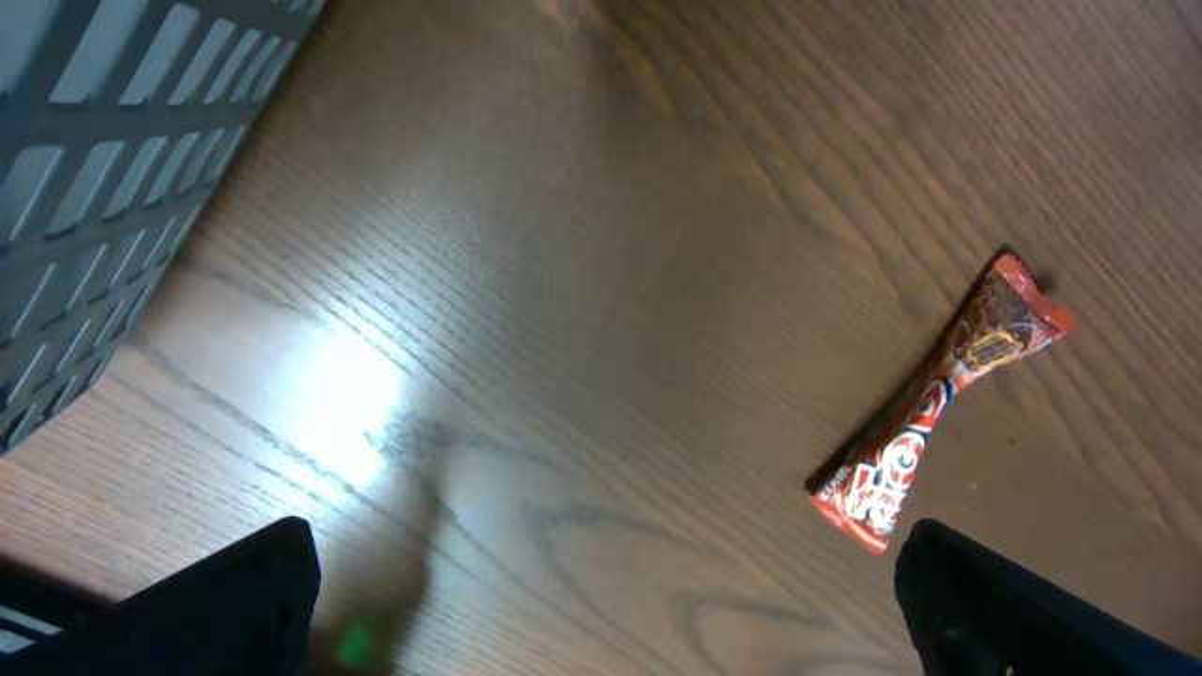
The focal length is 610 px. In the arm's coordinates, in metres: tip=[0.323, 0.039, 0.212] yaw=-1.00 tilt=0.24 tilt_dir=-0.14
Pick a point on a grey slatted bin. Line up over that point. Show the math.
Grey slatted bin: at (139, 77)
Going straight down, the gripper lands at: (534, 285)
Offset right in the image: about -0.103 m
Offset up in the image: about 0.079 m
Image right, in the arm's axes = (cos(yaw), sin(yaw)) = (cos(-1.00), sin(-1.00)) = (0.540, -0.841)
Image up, in the arm's axes = (-sin(yaw), cos(yaw)) = (0.841, 0.540)
Move = offset right * image right + offset up * image up = -0.103 * (0.540, -0.841) + 0.079 * (0.841, 0.540) = (0.011, 0.129) m
Target = tip + move = (0.323, 0.039) + (0.011, 0.129) = (0.334, 0.168) m
Length of the move = sqrt(0.011^2 + 0.129^2) = 0.129 m
Lined up already (within 0.02 m)? 0.129 >= 0.02, so no
